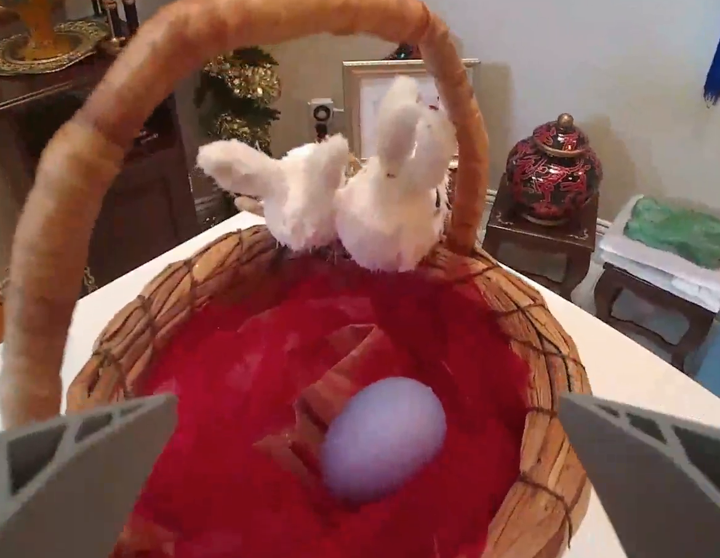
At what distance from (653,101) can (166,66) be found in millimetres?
1448

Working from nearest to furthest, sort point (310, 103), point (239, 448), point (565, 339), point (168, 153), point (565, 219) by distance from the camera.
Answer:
point (239, 448) → point (565, 339) → point (168, 153) → point (565, 219) → point (310, 103)

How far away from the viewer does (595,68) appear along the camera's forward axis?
4.420 ft

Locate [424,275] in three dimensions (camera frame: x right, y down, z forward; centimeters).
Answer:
(3.4, -0.1, 31.5)

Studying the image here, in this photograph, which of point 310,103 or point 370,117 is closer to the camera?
point 370,117

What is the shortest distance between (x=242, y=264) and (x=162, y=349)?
0.208ft

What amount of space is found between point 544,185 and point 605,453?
1.270 m

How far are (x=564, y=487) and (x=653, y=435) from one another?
138mm

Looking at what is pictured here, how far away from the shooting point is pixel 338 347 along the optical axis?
30.2cm

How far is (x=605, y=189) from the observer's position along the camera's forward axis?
1.514 metres

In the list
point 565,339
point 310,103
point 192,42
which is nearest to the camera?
point 192,42

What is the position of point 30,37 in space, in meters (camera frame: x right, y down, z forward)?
(-0.636, -0.457, 1.075)

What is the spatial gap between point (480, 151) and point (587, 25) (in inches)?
49.45

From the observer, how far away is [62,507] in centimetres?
7.7

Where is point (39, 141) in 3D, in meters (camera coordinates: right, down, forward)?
(-0.573, -0.241, 1.026)

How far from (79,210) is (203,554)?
0.142 m

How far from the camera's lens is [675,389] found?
1.315 feet

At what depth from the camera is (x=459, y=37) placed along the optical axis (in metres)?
1.435

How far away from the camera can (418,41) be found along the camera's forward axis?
179 millimetres

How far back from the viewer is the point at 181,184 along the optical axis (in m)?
1.223

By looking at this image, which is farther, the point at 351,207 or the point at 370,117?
the point at 370,117

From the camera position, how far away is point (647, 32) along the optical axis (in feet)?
4.063
